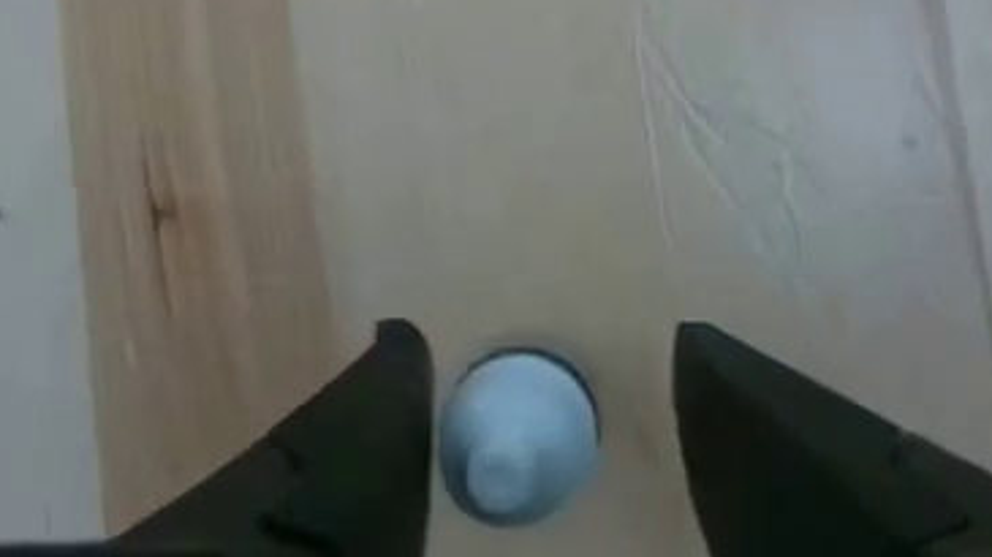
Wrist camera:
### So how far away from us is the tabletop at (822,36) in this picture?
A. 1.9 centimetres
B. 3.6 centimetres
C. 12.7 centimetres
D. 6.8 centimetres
C. 12.7 centimetres

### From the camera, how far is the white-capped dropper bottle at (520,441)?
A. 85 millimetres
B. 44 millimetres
A. 85 millimetres

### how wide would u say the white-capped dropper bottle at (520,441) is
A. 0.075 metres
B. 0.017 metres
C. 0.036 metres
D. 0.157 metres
B. 0.017 metres

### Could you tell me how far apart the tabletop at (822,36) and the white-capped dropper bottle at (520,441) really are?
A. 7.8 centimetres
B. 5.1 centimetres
A. 7.8 centimetres

